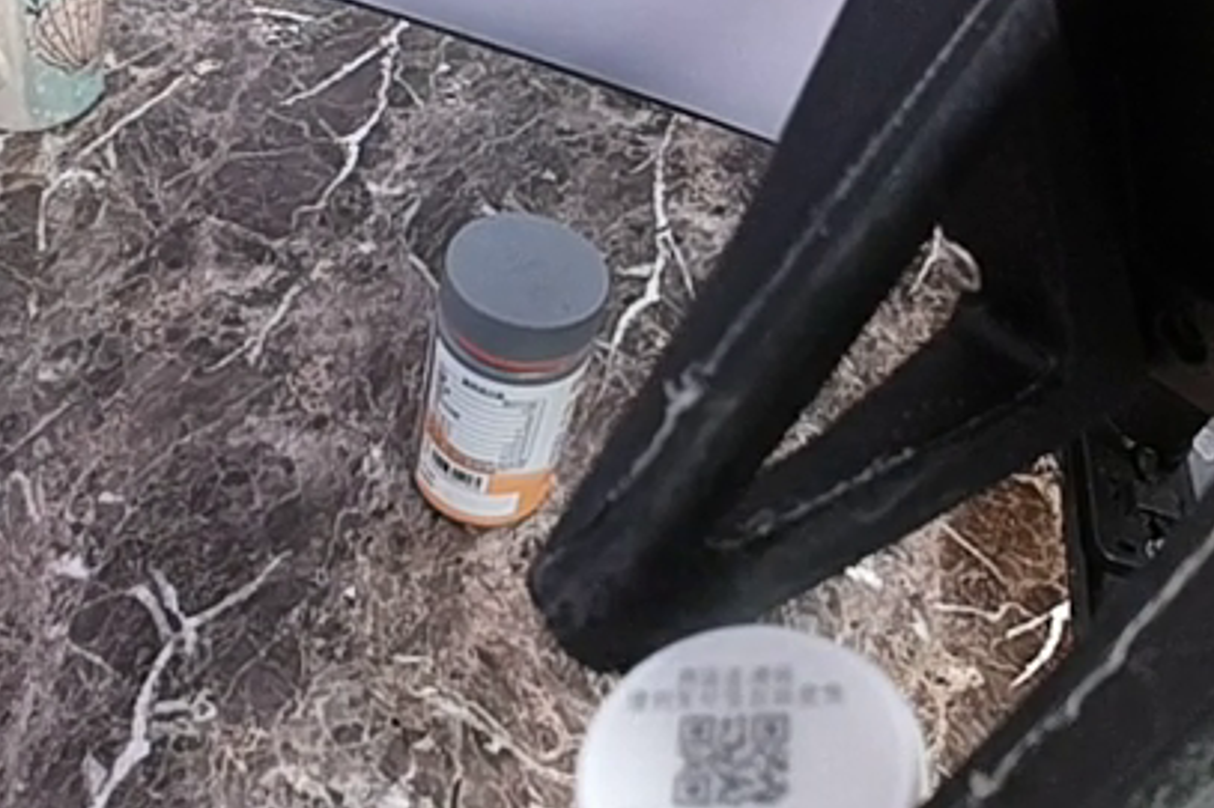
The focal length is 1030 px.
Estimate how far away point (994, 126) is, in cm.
8.9
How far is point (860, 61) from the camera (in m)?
0.089
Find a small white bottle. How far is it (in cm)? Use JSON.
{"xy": [753, 761], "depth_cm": 6.9}
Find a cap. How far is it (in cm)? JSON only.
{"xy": [526, 284], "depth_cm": 30.1}
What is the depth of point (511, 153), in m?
0.517
